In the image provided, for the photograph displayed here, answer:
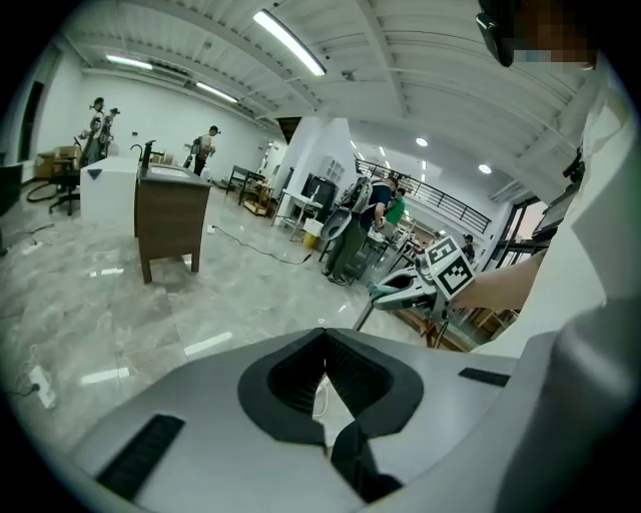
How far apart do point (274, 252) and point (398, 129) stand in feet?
20.939

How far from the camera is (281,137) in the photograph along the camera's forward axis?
433.6cm

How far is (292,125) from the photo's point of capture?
3.447 m

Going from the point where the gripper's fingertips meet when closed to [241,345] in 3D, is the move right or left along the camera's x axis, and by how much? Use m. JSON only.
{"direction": "left", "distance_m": 0.493}

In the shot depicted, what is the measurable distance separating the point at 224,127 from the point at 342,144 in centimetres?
371.6

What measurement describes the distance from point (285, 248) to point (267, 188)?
1.797 m

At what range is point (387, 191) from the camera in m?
1.532

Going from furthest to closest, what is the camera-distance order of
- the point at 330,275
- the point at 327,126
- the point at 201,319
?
the point at 327,126 > the point at 330,275 > the point at 201,319

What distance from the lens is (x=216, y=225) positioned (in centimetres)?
189.4

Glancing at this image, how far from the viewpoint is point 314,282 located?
1.803 meters

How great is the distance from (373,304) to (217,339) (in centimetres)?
93.9

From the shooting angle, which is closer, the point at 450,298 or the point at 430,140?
the point at 450,298

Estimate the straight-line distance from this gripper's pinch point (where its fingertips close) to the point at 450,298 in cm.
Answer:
23.4

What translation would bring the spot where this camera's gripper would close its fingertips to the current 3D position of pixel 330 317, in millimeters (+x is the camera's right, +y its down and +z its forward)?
(70, 525, 1258)

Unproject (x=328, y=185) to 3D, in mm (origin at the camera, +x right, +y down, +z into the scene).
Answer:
(133, -1481, 3019)

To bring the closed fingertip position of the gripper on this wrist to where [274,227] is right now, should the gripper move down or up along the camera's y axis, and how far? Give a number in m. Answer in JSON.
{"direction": "up", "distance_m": 0.609}

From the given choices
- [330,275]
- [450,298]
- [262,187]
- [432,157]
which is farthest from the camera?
[432,157]

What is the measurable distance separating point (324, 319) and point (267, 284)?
2.047ft

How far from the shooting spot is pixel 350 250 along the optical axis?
1864 mm

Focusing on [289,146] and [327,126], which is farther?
[289,146]

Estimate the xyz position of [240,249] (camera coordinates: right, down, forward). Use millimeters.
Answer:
(-962, -71, 1676)

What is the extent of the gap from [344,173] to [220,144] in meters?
4.185

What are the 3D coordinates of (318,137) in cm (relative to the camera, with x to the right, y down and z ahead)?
(-5.3, -233.9, 254.4)

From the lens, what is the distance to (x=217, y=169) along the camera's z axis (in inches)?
155.82

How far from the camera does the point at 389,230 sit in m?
2.901

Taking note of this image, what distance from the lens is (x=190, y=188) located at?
2.356 feet

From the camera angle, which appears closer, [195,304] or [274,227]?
[195,304]
